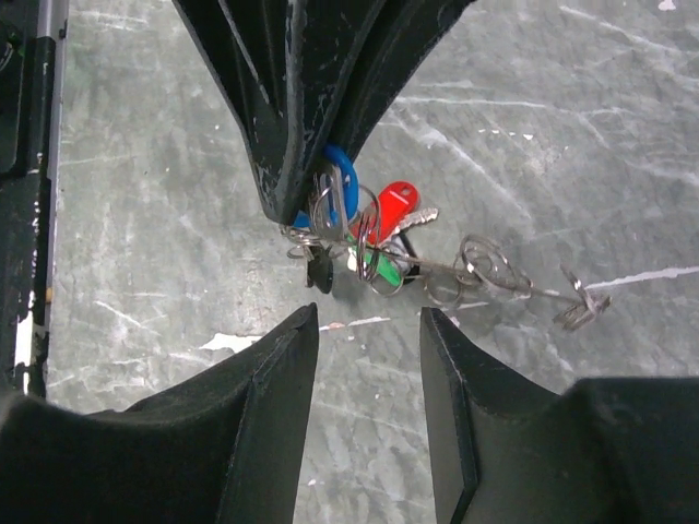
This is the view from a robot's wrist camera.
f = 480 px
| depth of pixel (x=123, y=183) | 33.7 cm |
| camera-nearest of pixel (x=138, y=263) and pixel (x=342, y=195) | Pixel (x=342, y=195) |
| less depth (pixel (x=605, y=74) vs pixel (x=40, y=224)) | Pixel (x=605, y=74) |
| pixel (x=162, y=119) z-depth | 34.5 cm |
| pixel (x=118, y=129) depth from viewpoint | 35.0 cm |
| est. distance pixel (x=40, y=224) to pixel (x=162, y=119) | 10.9 cm |
